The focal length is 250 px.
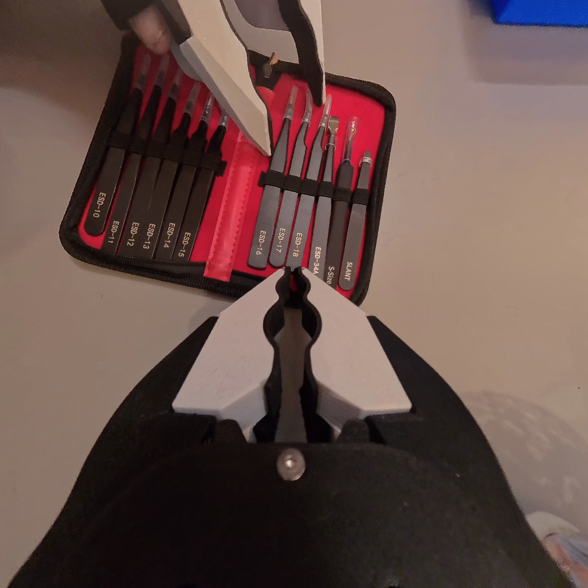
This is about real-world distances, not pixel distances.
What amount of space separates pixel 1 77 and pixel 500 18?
0.36m

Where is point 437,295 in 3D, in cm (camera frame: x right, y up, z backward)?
(9.8, -0.1, -16.8)

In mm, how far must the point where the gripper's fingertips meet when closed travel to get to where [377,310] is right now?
61

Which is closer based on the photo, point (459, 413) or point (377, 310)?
point (459, 413)

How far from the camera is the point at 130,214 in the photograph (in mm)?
149

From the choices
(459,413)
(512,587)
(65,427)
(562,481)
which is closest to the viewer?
(512,587)

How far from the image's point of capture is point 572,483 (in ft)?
0.52

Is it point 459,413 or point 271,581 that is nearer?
point 271,581

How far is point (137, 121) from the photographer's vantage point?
15.8cm

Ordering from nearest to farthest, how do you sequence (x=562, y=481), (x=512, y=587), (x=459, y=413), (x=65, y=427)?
1. (x=512, y=587)
2. (x=459, y=413)
3. (x=65, y=427)
4. (x=562, y=481)

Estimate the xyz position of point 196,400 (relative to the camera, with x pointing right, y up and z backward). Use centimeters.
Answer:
(-2.6, -2.8, -6.5)

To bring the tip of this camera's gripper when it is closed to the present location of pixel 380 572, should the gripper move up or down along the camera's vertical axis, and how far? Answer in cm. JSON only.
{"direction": "down", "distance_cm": 5.7}

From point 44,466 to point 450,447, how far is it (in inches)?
7.81

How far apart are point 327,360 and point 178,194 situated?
0.452 feet

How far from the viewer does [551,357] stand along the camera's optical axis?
16.9 centimetres

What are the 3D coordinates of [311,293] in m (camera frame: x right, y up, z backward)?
(0.008, 0.000, -0.108)

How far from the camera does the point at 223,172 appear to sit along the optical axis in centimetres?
15.9

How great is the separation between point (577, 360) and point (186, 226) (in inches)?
10.86

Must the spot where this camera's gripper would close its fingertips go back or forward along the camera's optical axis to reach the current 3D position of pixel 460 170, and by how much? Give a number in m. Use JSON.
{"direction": "forward", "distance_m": 0.028}

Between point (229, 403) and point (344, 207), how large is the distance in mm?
137

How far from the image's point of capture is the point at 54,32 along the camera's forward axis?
166 millimetres

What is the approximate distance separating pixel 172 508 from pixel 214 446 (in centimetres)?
1.1

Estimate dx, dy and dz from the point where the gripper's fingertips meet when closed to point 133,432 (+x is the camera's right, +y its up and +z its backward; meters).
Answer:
(-0.038, -0.047, 0.094)

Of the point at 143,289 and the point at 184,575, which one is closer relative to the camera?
the point at 184,575

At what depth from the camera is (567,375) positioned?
16.8 cm

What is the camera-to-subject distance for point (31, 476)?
134 mm

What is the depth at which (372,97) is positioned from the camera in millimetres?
175
